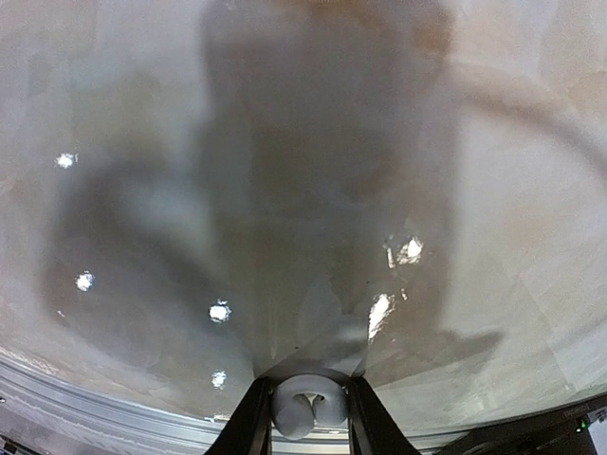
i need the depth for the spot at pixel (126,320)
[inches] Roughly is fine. Somewhere near 3 inches.
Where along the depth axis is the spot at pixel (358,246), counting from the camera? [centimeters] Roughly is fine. Its depth is about 6 centimeters.
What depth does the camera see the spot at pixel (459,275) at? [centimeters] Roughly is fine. 7 centimeters.
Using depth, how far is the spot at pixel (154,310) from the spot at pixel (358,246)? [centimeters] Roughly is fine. About 5 centimeters apart.
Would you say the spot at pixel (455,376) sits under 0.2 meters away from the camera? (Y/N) Y
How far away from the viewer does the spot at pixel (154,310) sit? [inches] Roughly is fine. It's roughly 3 inches from the lens.
